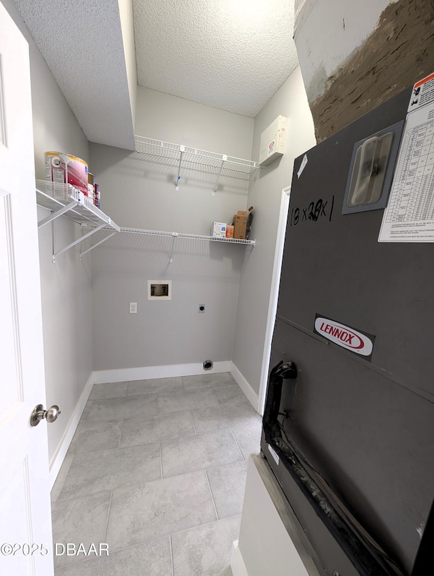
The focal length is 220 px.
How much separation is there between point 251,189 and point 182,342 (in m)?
1.91

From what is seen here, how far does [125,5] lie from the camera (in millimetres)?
1043

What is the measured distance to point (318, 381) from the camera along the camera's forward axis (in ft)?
1.85

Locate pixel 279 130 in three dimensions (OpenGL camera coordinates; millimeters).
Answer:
(510, 1282, -1758)

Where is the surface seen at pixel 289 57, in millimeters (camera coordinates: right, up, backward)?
(539, 1706, -1597)

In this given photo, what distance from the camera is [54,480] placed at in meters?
1.37

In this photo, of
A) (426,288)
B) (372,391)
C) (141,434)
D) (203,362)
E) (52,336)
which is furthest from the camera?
(203,362)

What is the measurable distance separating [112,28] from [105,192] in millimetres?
1296

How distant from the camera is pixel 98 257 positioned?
2160mm

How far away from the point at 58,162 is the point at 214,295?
1.83 m

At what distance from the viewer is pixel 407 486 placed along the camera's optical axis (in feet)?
1.19

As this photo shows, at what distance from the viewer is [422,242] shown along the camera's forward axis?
0.36m

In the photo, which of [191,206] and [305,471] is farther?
[191,206]

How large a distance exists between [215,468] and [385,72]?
2.12m

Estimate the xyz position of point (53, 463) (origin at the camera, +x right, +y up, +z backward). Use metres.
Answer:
(-1.03, -1.11, -1.36)

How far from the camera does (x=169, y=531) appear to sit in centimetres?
118

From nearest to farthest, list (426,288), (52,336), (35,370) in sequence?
(426,288)
(35,370)
(52,336)

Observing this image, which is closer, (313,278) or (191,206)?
(313,278)

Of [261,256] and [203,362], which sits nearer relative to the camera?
[261,256]

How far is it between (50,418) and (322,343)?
90 centimetres

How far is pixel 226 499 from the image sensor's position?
136 cm

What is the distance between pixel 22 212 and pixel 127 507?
1.64 metres

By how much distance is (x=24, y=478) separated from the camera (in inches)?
26.9
